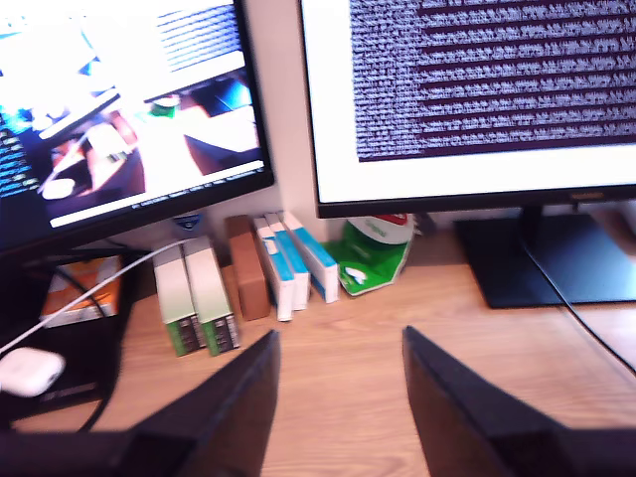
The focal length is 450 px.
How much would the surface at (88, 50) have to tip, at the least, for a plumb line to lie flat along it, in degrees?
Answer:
2
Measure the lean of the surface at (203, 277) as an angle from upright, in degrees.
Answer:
89
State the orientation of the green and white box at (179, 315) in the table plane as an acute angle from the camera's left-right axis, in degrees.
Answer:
68
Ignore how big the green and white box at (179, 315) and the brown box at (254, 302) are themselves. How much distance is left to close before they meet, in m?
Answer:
0.047
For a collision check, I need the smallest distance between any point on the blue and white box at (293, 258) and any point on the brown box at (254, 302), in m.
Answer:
0.022
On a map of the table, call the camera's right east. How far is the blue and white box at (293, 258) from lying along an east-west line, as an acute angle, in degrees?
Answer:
74
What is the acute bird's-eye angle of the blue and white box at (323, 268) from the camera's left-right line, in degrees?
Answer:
64
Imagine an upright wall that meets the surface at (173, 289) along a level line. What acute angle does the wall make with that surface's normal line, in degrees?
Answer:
0
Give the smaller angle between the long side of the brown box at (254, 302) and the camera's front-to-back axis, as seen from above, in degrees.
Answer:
12
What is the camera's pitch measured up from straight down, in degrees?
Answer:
57
